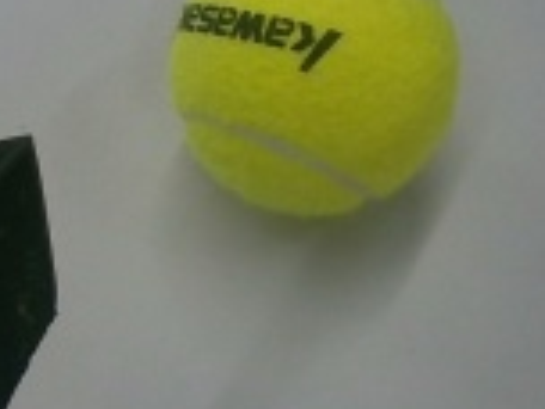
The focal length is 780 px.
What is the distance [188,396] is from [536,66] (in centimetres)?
14.5

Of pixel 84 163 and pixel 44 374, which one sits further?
pixel 84 163

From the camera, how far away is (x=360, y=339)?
187mm

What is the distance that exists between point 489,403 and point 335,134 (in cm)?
7.6

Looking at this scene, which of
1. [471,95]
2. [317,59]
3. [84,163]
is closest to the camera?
[317,59]

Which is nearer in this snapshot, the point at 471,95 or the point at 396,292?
the point at 396,292

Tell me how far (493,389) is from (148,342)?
0.083 metres

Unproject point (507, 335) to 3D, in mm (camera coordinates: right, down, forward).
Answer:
(59, 33, 190)

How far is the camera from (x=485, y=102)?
22.8cm

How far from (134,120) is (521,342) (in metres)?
0.117

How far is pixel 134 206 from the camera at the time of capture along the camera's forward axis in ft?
0.660

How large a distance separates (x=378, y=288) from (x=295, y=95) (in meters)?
0.062

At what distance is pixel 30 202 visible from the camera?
9.7cm

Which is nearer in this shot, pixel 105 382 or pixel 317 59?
pixel 317 59

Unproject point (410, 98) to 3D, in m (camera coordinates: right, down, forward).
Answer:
(0.029, -0.022, 0.161)

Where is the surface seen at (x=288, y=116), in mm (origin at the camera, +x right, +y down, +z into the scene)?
(4, -17, 157)

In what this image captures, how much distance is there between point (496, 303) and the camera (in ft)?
0.639

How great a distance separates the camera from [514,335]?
0.625 ft

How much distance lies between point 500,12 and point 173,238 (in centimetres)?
12.9

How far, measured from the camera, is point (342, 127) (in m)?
0.158

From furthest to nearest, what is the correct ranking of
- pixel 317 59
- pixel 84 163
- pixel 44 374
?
pixel 84 163
pixel 44 374
pixel 317 59

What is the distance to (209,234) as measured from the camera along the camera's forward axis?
19.8 centimetres

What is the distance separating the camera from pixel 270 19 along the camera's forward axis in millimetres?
156
